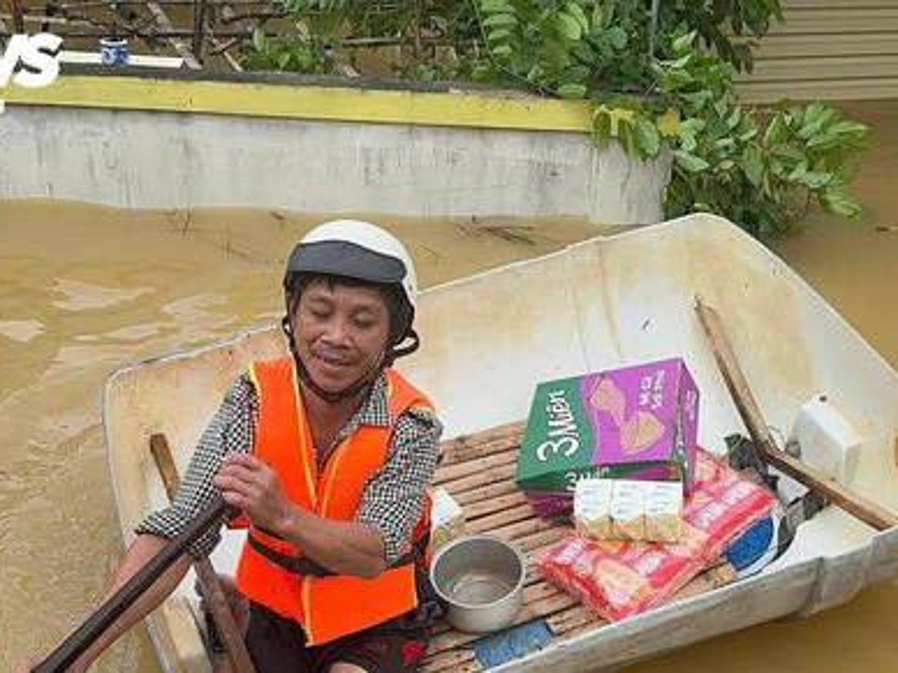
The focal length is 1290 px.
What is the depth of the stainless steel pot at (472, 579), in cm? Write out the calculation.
Edge pixels: (478, 534), (478, 635)
Real size ≈ 28.2 cm
Apparent size = 635 - 534 = 101 px
Depth = focal length × real size / apparent size = 1290 × 28.2 / 101 = 360.2 cm
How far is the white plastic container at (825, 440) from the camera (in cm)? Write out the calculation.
Edge pixels: (797, 412), (856, 471)
Real size ≈ 25.6 cm
Apparent size = √((856 - 797)² + (471 - 412)²) = 83 px
Depth = focal length × real size / apparent size = 1290 × 25.6 / 83 = 397.9 cm
